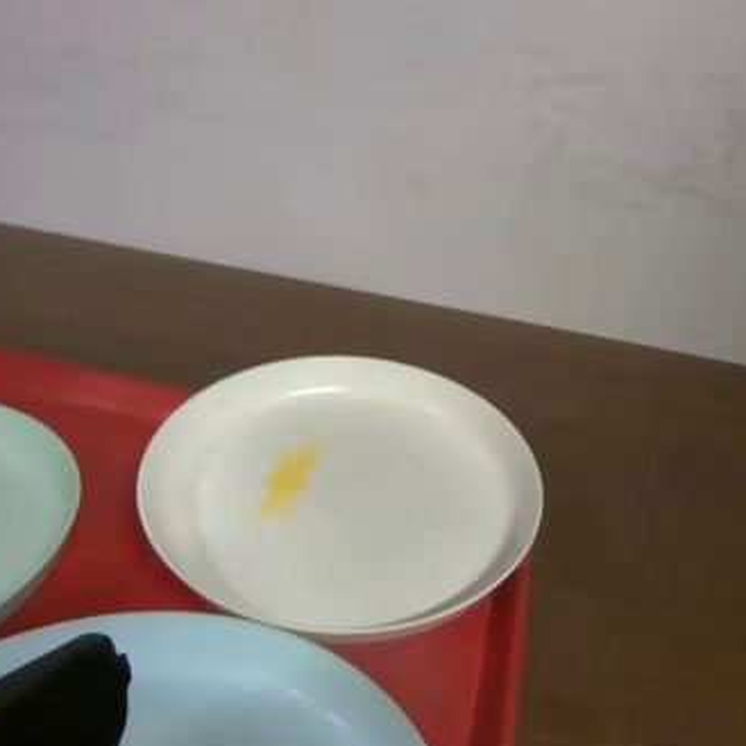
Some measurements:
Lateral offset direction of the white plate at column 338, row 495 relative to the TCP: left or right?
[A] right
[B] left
[B] left

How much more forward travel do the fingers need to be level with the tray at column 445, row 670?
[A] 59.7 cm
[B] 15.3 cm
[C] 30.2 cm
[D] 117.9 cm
[B] 15.3 cm

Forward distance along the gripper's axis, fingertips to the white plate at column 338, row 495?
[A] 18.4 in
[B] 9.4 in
[B] 9.4 in

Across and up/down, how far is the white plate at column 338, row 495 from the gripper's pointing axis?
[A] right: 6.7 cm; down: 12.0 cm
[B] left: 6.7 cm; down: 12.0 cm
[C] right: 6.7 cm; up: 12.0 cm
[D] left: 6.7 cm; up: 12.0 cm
[B] left: 6.7 cm; down: 12.0 cm

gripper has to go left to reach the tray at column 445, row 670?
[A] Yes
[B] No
[A] Yes

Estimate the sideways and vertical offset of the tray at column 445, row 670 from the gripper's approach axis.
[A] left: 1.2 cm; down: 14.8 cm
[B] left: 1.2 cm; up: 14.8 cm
[A] left: 1.2 cm; down: 14.8 cm

